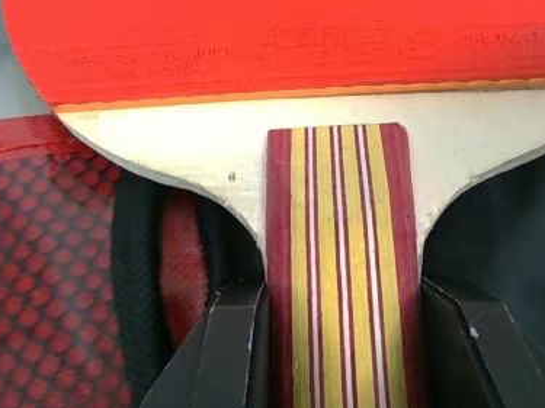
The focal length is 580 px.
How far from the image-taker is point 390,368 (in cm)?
8.1

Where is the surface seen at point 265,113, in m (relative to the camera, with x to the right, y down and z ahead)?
(-0.001, -0.017, 0.110)

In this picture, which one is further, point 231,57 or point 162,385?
point 231,57

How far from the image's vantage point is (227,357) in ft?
0.221

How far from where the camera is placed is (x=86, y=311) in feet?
0.348

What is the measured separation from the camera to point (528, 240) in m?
0.120

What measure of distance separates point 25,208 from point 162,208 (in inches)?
1.11

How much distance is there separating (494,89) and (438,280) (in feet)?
0.142

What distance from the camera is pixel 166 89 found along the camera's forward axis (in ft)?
0.372

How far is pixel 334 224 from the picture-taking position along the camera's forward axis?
0.306ft

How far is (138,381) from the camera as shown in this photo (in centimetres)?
9.7

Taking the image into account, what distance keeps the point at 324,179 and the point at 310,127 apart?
0.011 meters

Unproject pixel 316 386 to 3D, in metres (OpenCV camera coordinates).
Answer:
(0.006, 0.026, 0.079)

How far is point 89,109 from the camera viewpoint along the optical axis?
0.113 meters

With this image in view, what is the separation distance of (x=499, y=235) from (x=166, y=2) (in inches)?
3.33

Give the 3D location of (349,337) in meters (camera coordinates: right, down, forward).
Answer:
(0.011, 0.020, 0.083)

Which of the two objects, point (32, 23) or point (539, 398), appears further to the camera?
point (32, 23)

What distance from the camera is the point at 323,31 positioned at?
0.374 ft

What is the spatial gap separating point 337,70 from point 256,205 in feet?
0.105

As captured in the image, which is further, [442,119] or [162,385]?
[442,119]
